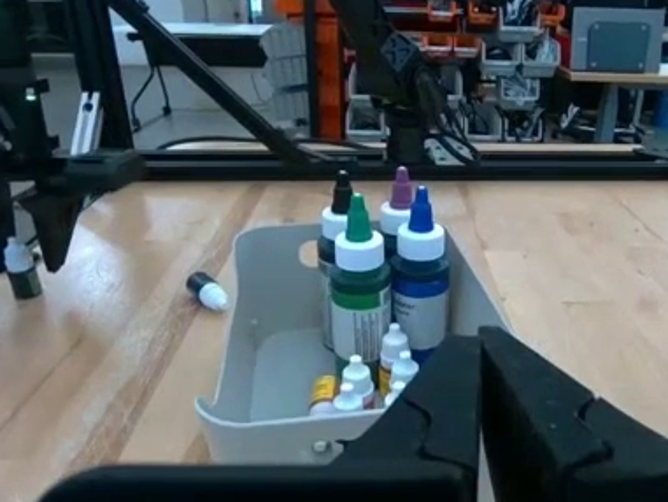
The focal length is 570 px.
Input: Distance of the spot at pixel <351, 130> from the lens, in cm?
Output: 226.2 centimetres.
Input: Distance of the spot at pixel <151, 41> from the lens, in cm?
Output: 67.5 centimetres.
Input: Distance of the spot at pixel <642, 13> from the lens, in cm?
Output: 183.8 centimetres.
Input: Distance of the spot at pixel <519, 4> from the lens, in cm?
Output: 185.8 centimetres.
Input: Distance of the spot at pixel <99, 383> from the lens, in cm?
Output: 37.8 centimetres.
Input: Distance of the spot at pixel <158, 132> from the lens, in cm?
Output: 331.7 centimetres.
